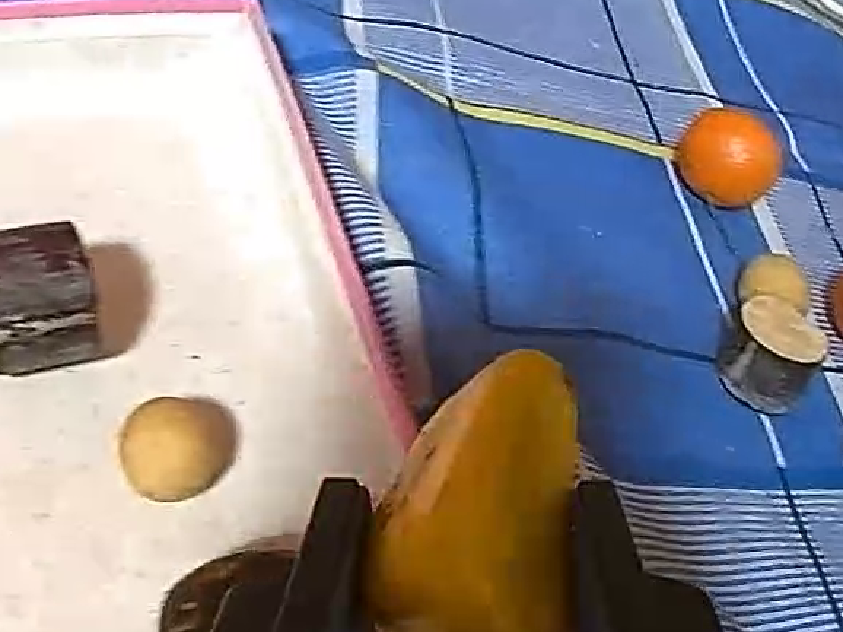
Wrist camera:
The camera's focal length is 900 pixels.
the orange at (725, 156) width (real) (centimeters): 4.0
the orange at (725, 156) depth value (centimeters): 33.2
